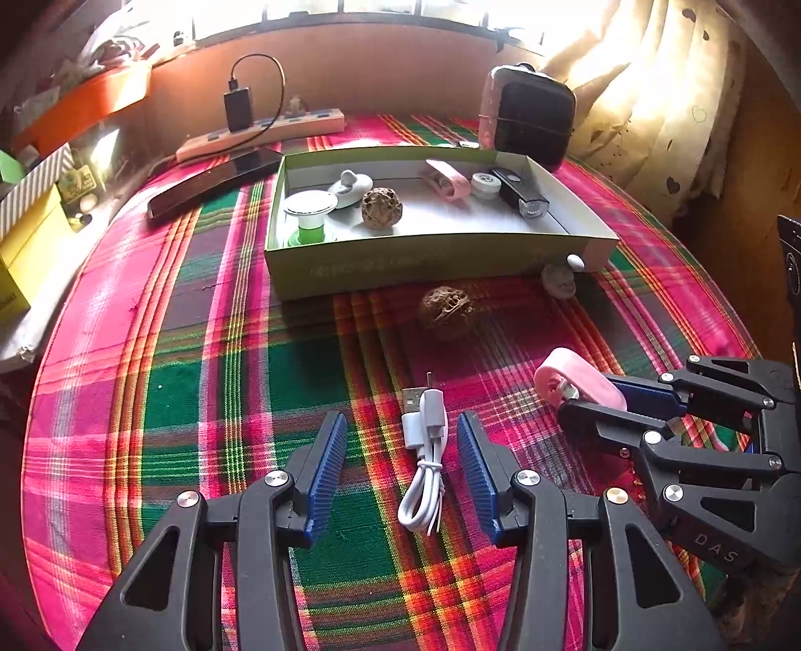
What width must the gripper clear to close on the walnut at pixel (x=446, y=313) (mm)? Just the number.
27
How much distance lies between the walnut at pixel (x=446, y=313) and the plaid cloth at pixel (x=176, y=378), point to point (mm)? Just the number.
143
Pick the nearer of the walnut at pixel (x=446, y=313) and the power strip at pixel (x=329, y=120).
walnut
